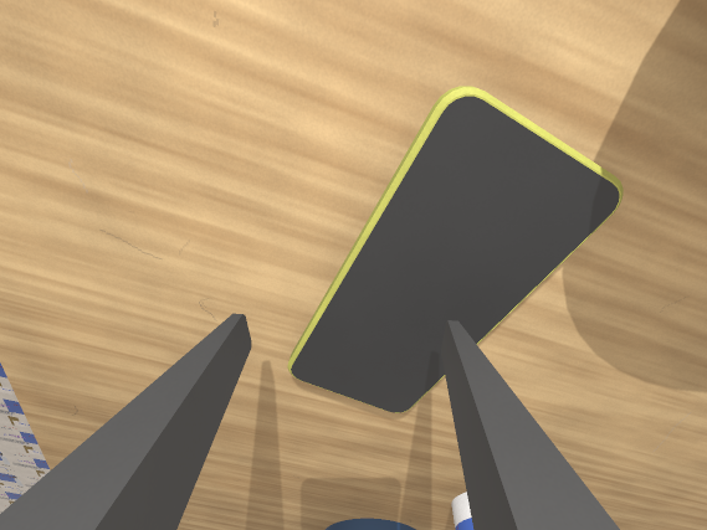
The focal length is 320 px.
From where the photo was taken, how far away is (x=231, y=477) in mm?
234

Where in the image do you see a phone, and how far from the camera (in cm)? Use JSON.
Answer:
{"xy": [450, 248], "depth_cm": 10.8}

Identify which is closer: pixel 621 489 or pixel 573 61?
pixel 573 61

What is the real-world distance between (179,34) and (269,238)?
6.5 cm

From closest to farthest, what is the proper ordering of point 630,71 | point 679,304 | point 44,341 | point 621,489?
point 630,71, point 679,304, point 44,341, point 621,489

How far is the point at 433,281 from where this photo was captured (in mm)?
116

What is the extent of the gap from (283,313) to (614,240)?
13.3cm

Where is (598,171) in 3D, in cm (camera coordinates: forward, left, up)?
(9.0, -7.3, 2.8)

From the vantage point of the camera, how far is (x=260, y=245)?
12.4cm

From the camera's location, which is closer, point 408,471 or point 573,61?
point 573,61

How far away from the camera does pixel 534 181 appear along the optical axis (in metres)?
0.09

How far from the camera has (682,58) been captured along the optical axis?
0.08 meters

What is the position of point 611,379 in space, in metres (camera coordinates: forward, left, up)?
(0.149, -0.127, -0.056)

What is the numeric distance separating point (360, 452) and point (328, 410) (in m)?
0.05

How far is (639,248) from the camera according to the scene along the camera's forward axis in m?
0.11

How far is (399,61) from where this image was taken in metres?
0.09

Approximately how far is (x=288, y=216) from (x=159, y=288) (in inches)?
2.77

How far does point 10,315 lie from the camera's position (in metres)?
0.16
